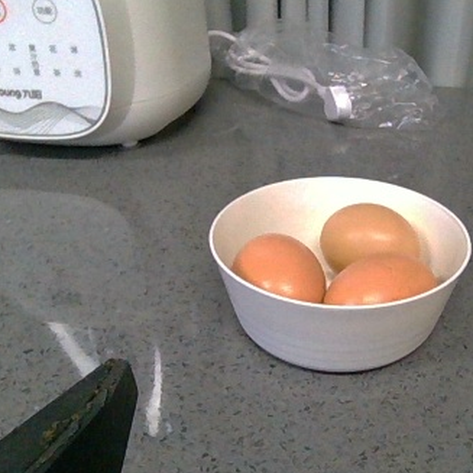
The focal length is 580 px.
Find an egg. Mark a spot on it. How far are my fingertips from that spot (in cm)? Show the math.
Where the fingertips would meet: pixel (357, 378), depth ≈ 10.0 cm
Egg: pixel (274, 262), depth ≈ 25.6 cm
Forward = object depth - fingertip depth = 25.6 - 10.0 = 15.6 cm
Right of the fingertips ≈ -2.5 cm
Down from the fingertips ≈ -1.7 cm
Straight-line distance = √(forward² + right² + down²) = √(15.6² + (-2.5)² + (-1.7)²) = 15.9 cm
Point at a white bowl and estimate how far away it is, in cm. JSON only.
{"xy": [316, 336], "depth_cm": 23.3}
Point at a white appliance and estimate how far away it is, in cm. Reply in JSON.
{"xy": [52, 9], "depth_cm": 38.9}
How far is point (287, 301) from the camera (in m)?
0.222
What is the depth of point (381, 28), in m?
0.646
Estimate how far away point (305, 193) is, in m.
0.315
